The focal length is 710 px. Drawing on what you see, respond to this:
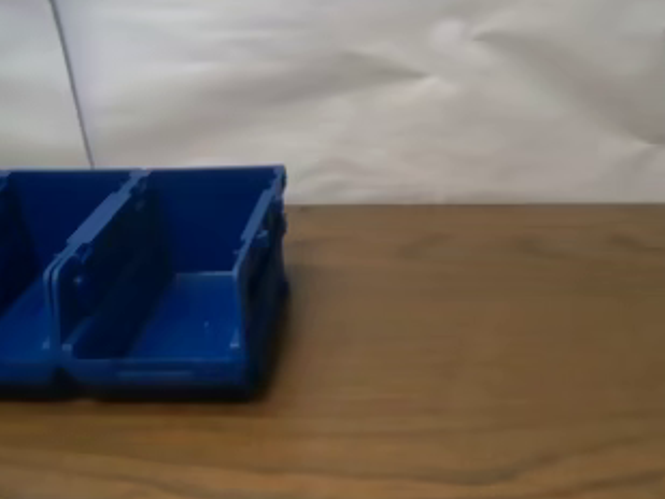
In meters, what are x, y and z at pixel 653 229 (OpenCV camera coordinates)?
(0.258, -0.017, 0.550)

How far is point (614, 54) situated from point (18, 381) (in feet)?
1.51

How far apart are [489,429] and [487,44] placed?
299 mm

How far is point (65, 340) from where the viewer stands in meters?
0.36

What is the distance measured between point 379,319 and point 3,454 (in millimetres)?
226

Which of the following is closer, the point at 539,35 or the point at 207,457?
the point at 207,457

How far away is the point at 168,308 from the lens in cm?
46.7

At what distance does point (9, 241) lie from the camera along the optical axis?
0.47 meters

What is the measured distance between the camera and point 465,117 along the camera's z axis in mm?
550

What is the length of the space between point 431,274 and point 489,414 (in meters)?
0.16

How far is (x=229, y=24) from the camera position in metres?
0.53

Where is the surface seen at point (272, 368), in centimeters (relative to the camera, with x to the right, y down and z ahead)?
(-3.5, 7.0, 41.4)

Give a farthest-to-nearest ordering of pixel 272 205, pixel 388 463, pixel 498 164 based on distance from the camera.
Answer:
pixel 498 164, pixel 272 205, pixel 388 463

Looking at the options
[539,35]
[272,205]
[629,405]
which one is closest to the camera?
[629,405]

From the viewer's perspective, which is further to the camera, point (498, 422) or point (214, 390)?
point (214, 390)

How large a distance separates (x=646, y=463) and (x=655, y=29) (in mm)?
342

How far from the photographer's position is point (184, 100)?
1.853 feet

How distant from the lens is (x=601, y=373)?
0.39 meters

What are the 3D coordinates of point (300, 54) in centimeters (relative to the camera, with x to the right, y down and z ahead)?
(-2.3, -14.4, 53.9)

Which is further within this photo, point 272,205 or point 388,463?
point 272,205

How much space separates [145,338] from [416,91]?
0.888 feet

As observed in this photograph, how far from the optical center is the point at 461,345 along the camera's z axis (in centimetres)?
42.3

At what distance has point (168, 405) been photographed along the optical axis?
15.34 inches
